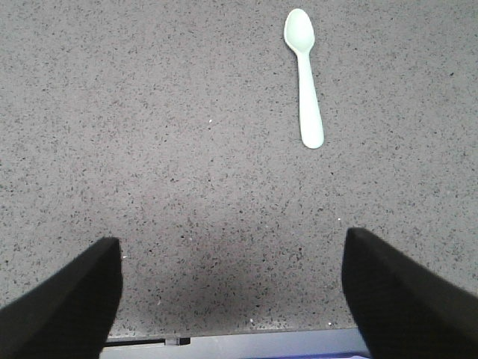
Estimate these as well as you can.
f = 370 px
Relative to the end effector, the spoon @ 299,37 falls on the right.
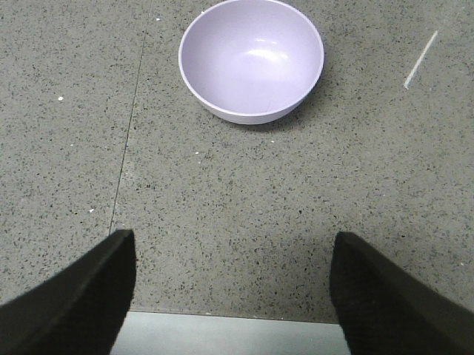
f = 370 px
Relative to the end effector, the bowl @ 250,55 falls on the right.
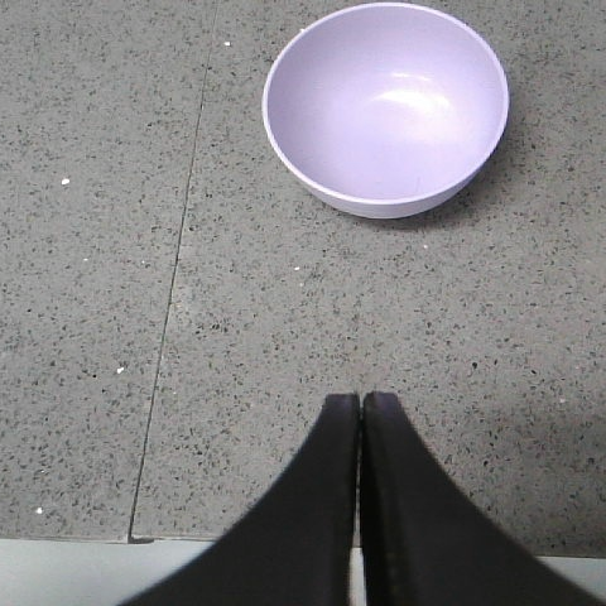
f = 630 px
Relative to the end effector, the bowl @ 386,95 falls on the right.
